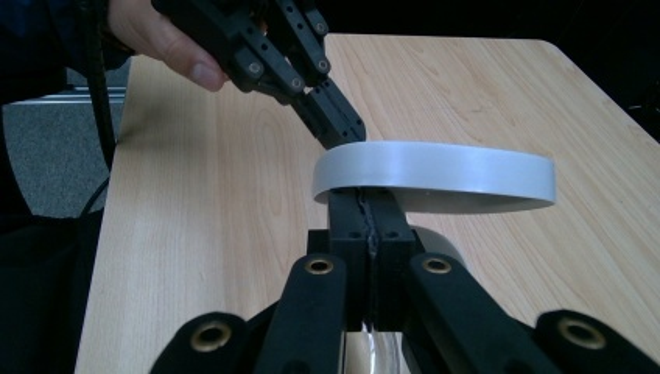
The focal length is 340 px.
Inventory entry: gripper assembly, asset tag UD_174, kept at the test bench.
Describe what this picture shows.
A black gripper holds a round, whitish, shallow object above a light wooden table, while a person's hand and a second black gripper are seen near the top.
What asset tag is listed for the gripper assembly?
UD_174
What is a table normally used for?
It gives a flat surface for putting things on or working at.
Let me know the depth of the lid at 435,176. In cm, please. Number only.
8.7
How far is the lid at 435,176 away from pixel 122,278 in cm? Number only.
22.0
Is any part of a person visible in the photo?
Yes, a hand.
